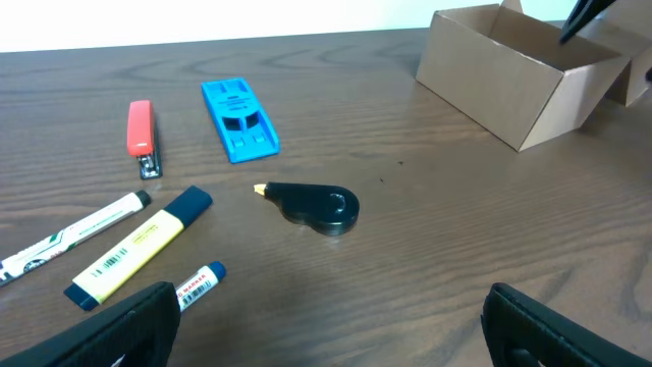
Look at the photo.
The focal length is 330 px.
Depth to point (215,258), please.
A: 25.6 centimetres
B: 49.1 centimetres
A
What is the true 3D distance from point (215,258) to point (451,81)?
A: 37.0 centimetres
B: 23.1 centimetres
A
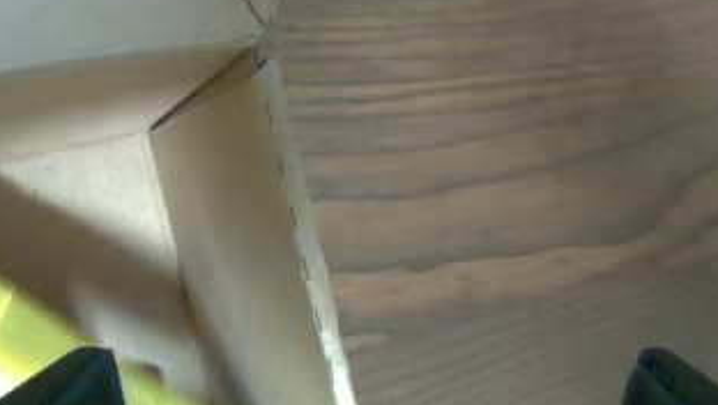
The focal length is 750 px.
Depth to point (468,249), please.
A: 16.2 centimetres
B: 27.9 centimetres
B
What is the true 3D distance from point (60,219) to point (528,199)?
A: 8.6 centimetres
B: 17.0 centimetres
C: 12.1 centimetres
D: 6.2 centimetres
B
